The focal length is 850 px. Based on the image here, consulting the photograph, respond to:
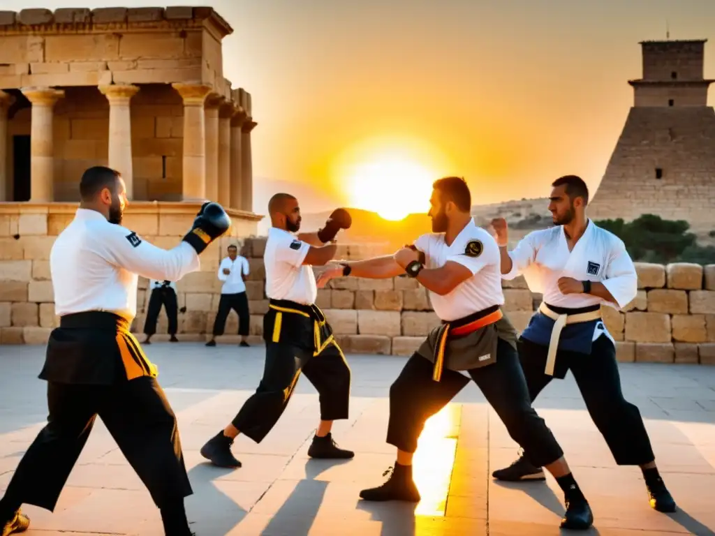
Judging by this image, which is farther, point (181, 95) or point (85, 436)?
point (181, 95)

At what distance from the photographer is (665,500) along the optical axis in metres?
4.80

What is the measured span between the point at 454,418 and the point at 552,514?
9.33ft

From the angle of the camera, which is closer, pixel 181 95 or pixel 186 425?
pixel 186 425

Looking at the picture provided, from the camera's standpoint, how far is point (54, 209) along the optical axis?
16266mm

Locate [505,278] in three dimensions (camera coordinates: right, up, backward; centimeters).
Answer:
(92, -6, -532)

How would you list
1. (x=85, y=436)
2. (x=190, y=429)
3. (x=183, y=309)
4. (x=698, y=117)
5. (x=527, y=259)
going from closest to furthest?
(x=85, y=436)
(x=527, y=259)
(x=190, y=429)
(x=183, y=309)
(x=698, y=117)

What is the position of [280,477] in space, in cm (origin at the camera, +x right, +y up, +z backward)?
(-49, -135, -548)

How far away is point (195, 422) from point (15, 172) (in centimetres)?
1330

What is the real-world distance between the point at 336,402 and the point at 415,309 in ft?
25.8

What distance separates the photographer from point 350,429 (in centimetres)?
704

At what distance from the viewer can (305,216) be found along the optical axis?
73875 millimetres

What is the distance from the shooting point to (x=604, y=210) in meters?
60.8

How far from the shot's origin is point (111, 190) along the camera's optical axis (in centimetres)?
420

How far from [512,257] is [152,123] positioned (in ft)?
46.5

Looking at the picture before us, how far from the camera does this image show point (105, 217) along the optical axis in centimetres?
418

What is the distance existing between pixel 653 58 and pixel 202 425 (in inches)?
2485

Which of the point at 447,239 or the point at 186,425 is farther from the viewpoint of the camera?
the point at 186,425

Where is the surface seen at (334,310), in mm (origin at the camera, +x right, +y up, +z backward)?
(-370, -700, -13922)

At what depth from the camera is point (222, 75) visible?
58.9 ft

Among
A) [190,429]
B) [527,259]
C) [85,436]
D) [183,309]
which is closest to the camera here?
[85,436]

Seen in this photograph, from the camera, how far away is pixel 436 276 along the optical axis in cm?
450

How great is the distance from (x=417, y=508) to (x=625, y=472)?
168 centimetres
